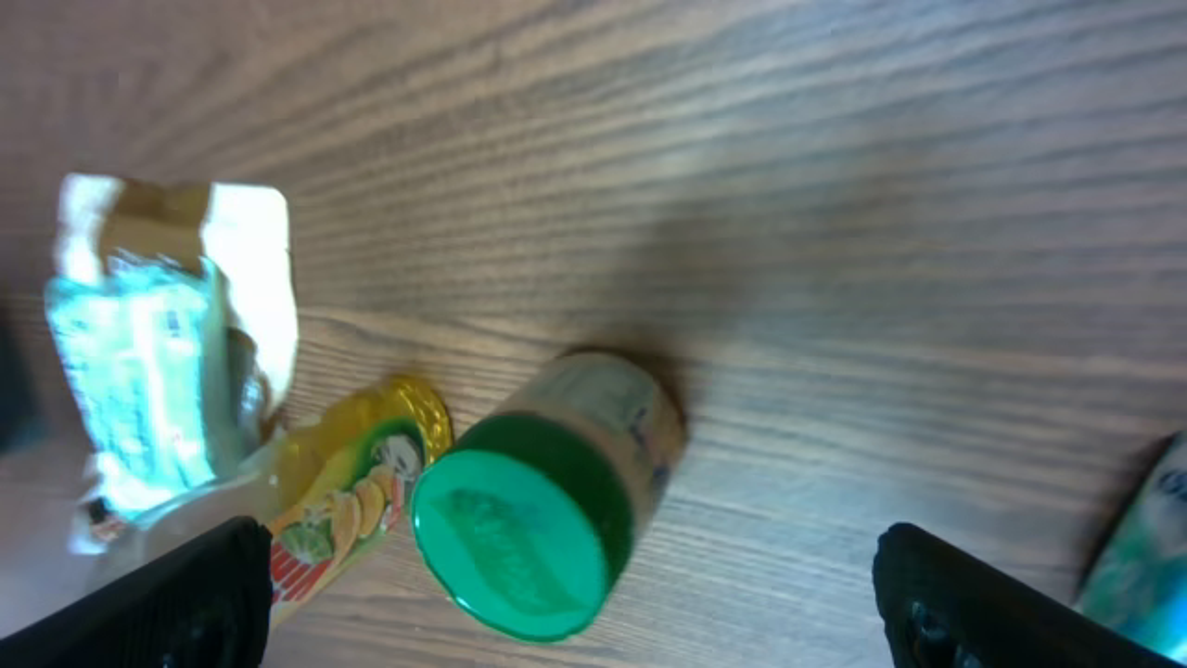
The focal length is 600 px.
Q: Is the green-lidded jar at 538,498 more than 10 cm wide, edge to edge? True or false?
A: false
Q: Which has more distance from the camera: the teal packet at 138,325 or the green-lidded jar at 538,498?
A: The teal packet lies farther out.
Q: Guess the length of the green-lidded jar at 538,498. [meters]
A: I'd guess 0.099 m.
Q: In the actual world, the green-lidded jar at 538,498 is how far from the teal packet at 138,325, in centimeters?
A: Looks like 24.2 cm.
